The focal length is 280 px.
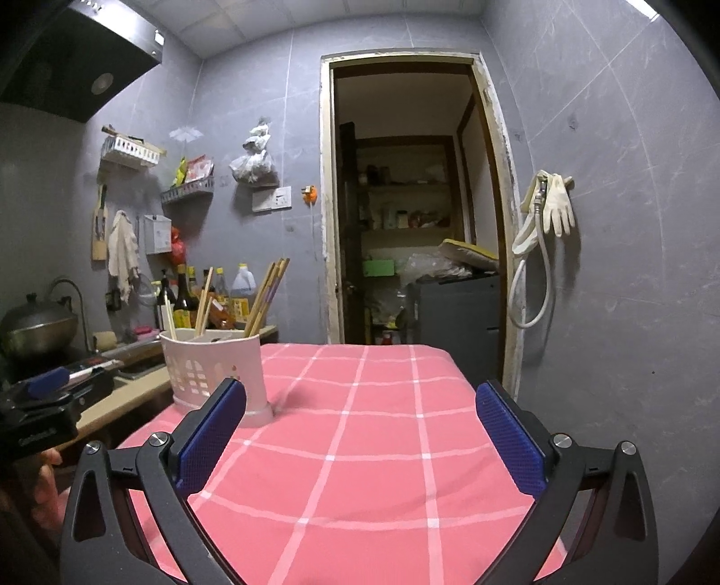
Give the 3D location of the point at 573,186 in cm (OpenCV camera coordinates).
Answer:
(68.2, -36.0, 61.9)

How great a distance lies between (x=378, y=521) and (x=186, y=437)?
0.189 metres

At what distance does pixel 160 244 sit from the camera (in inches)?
36.68

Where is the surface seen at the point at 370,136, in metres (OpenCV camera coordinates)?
(0.115, -1.413, 2.087)

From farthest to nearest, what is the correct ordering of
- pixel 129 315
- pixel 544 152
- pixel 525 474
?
pixel 129 315
pixel 544 152
pixel 525 474

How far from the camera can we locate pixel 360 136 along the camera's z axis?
209.6cm

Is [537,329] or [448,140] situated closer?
[537,329]

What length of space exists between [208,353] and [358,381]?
0.886ft

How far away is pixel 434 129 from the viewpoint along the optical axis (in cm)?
200.3

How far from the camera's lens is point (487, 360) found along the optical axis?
1344 mm

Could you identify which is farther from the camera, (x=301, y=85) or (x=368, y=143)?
(x=368, y=143)

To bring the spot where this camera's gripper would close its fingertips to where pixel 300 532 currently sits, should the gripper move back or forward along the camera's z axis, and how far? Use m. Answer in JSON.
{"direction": "forward", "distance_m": 0.033}

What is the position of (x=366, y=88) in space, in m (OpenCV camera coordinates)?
(0.064, -1.528, 1.569)

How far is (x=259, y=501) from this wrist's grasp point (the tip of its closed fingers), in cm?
19.0

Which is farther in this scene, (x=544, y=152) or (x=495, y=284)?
(x=495, y=284)

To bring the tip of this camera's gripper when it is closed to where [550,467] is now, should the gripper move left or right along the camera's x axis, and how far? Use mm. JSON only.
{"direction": "right", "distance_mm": 55}

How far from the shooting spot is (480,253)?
1322mm

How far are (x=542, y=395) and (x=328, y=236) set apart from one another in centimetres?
106.2

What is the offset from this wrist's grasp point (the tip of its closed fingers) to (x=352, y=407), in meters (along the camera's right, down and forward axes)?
(-0.009, 0.125, 0.269)

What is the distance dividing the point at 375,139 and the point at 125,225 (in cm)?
205.1

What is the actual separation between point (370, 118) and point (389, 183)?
0.638 meters

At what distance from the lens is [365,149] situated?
7.221 ft

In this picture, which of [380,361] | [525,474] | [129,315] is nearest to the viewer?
[525,474]

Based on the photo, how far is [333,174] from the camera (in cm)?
100.6

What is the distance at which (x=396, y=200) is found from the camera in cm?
223.8

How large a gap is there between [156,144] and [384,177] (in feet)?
5.901

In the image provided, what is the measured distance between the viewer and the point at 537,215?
74.8 cm
